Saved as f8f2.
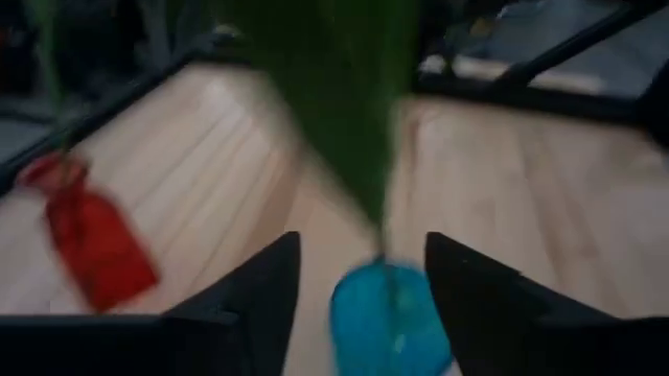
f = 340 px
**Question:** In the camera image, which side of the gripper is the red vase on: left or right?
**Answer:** left

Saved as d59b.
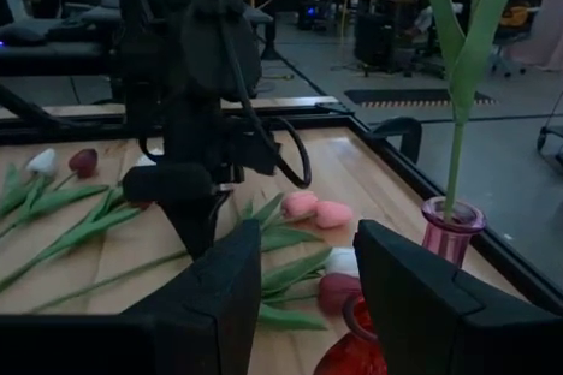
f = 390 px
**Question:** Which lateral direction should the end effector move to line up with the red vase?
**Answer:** right

